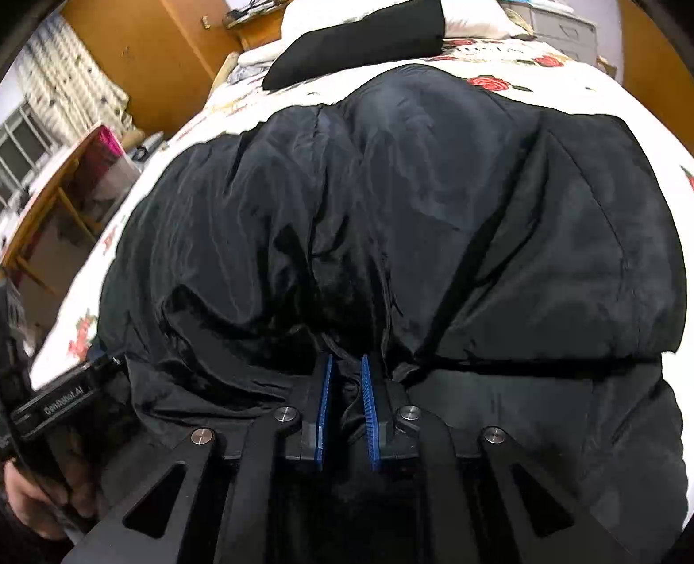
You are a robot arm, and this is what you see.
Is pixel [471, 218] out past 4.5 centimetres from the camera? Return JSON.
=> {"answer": true}
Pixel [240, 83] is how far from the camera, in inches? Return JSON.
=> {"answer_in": 37.8}
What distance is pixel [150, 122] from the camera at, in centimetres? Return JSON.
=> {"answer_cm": 110.2}
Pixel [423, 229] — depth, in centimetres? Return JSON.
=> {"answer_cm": 11.0}
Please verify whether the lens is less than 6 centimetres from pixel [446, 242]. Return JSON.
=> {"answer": false}
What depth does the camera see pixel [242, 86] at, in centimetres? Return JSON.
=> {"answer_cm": 92.2}
